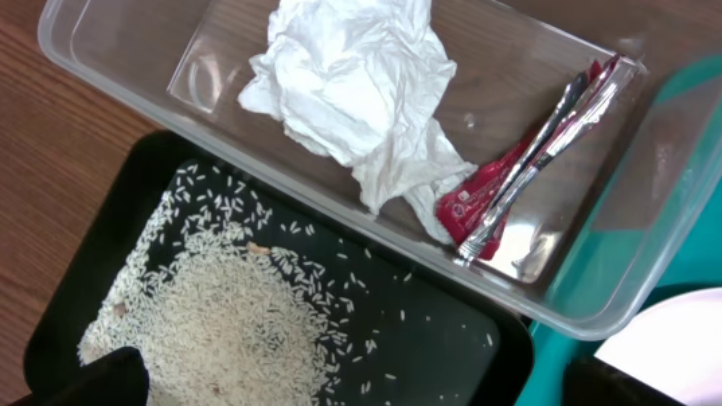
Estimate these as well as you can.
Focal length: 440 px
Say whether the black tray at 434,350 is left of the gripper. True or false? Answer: false
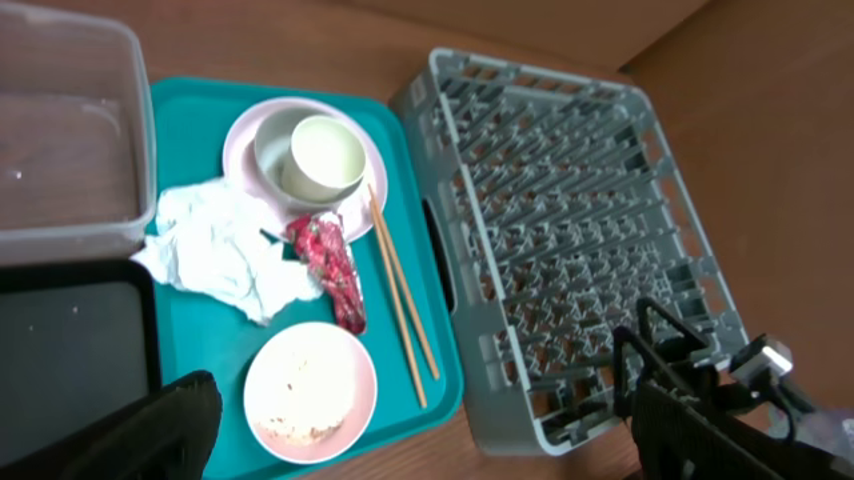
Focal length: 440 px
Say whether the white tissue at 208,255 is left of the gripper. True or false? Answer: true
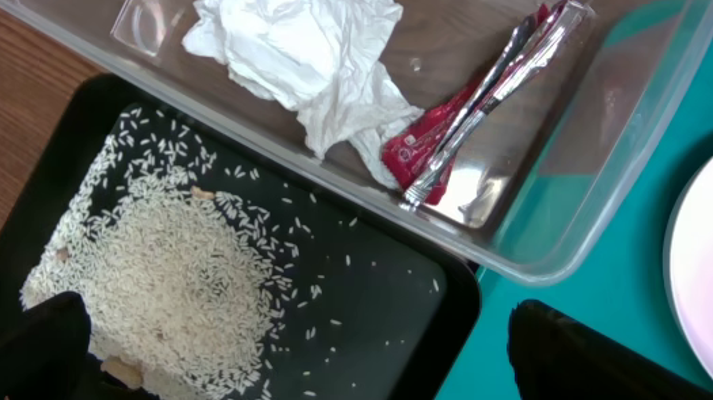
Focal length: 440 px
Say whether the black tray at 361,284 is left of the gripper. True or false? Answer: false
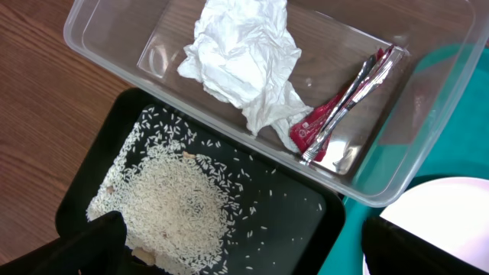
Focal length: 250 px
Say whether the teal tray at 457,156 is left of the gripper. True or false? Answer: false
